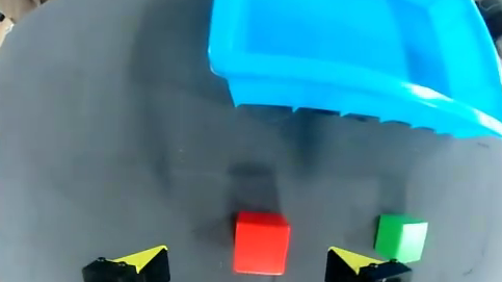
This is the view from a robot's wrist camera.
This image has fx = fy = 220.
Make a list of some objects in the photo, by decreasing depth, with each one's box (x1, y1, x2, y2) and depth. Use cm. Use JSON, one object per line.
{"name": "red cube", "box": [233, 212, 290, 275], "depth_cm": 11.2}
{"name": "green cube", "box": [375, 214, 428, 263], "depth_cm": 11.2}

